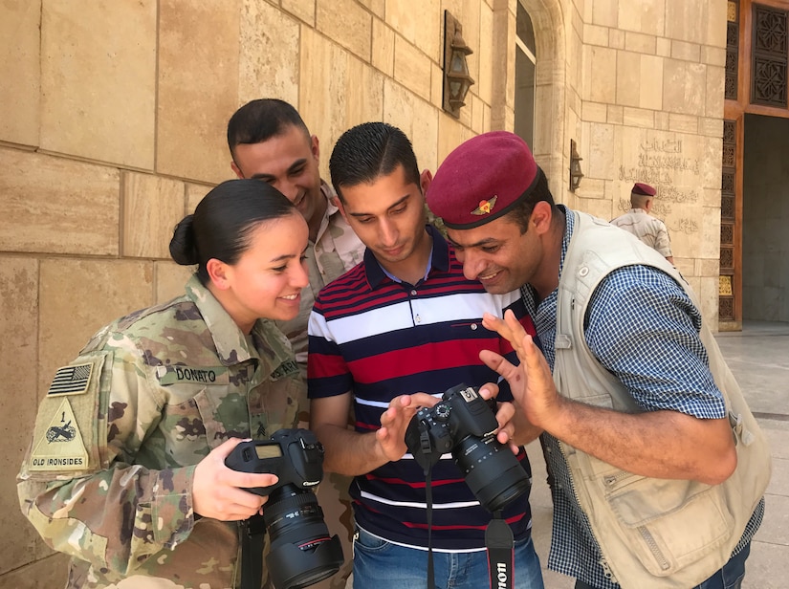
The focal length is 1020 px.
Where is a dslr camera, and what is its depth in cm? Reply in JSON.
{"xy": [468, 446], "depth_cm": 145.3}
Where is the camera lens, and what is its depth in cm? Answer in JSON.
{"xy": [491, 471], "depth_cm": 142.7}
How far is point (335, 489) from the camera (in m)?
1.955
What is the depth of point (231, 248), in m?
1.492
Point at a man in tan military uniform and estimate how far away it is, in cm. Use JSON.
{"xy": [302, 185], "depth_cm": 197.9}
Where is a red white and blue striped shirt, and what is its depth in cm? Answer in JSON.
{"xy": [408, 360], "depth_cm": 160.7}
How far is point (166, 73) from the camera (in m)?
2.359
